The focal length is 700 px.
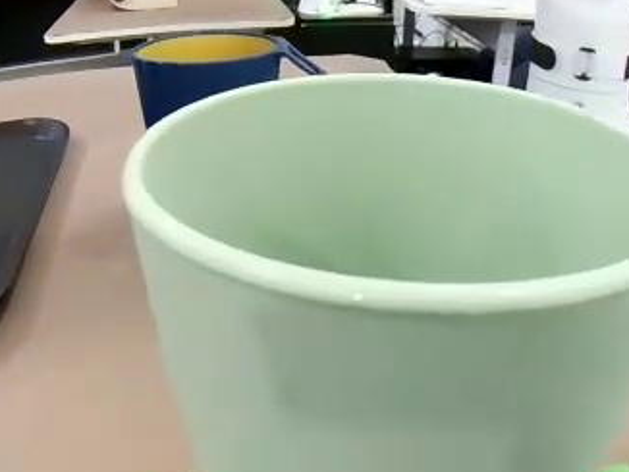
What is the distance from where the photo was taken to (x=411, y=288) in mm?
68

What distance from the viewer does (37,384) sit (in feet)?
0.957

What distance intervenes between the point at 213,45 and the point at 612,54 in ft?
1.441

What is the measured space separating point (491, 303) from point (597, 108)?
0.660 meters

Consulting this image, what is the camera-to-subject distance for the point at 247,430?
0.086 metres

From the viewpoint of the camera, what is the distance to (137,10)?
1.707 meters

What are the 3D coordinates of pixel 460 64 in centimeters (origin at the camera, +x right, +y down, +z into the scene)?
(55.6, -67.8, 263.9)

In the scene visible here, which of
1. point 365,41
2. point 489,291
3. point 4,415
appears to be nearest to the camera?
point 489,291

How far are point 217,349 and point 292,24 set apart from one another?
1580mm

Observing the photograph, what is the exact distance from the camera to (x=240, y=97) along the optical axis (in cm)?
12.8

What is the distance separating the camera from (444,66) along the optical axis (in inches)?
105.31

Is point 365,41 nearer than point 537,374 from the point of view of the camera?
No

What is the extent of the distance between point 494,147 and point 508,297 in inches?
2.96

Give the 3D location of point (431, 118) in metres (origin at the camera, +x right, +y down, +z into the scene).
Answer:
(0.023, -0.024, 0.140)

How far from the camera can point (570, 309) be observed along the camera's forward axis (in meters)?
0.069

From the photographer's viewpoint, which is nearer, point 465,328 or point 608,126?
point 465,328

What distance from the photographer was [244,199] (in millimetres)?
135

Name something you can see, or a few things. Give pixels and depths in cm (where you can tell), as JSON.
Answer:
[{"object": "blue cup", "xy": [211, 62]}, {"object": "tumbler", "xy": [404, 382], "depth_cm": 7.2}]
